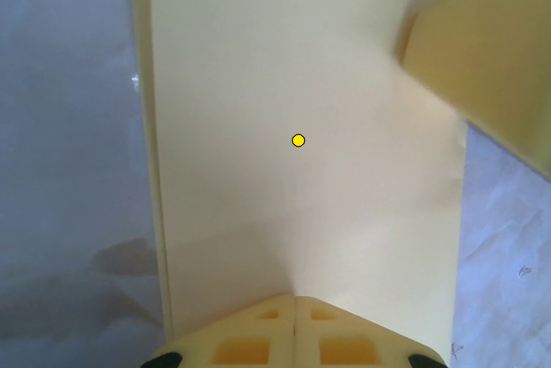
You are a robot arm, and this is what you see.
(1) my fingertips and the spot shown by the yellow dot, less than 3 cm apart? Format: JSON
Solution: {"value": false}
